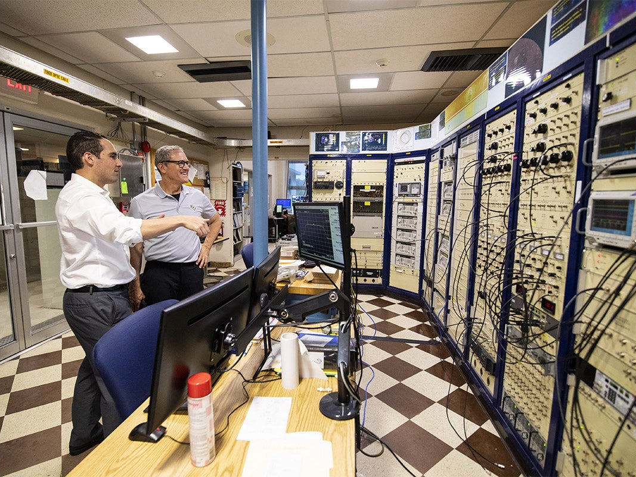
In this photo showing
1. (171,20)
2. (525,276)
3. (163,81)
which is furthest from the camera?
(163,81)

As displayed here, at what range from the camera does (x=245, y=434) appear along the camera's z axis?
3.00 ft

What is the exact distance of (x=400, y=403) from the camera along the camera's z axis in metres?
2.27

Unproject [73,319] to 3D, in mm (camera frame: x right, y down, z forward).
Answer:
(-1271, 422, 1583)

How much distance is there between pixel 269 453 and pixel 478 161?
2.38 m

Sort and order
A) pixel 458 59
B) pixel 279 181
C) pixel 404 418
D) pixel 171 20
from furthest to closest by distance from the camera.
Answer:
pixel 279 181 → pixel 458 59 → pixel 171 20 → pixel 404 418

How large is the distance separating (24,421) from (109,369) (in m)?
1.71

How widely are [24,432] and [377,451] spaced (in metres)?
2.16

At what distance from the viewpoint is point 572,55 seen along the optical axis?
1.44 meters

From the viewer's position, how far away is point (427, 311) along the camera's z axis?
3.99 metres

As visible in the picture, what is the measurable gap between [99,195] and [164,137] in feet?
13.8

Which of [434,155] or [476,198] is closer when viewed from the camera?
[476,198]

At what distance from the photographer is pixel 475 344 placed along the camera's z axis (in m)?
2.45

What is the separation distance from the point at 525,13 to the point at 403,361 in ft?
9.76

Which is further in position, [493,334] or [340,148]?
[340,148]

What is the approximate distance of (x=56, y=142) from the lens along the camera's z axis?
3.33m

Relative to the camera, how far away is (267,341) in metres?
1.44

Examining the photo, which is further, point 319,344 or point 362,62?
point 362,62

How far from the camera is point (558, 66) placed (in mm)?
1545

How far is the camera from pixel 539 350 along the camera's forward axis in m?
1.64

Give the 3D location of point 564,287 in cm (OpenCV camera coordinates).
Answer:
(109, 22, 145)

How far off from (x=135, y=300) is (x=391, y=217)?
3.50 meters

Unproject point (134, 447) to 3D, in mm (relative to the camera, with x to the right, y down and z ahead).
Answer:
(-511, 580, 856)
